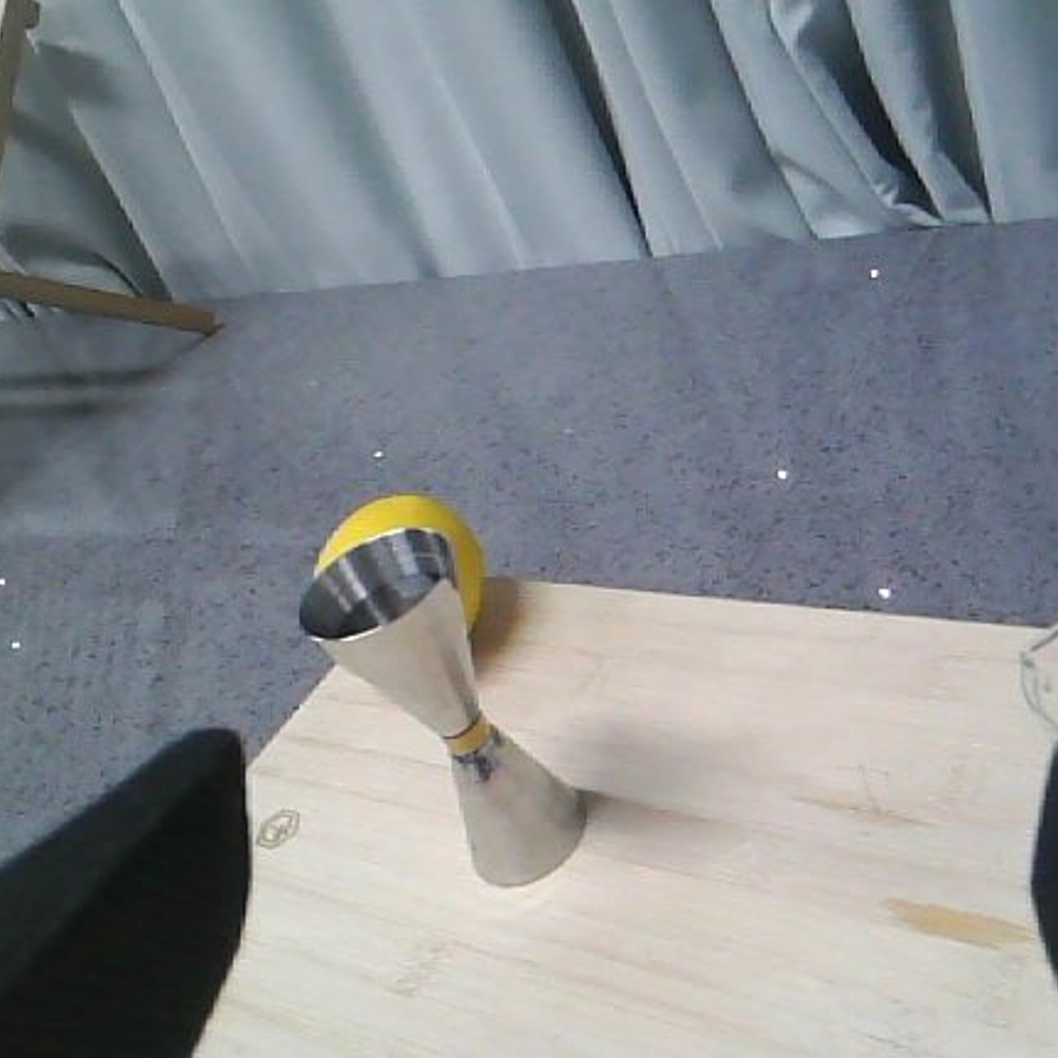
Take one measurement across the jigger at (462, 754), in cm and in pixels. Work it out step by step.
True size ≈ 12.2 cm
Endpoints: (356, 544), (527, 882)
Apparent size = √((527 − 356)² + (882 − 544)²) = 379 px
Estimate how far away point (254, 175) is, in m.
0.912
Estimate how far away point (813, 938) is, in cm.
33.6
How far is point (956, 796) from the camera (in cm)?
35.8
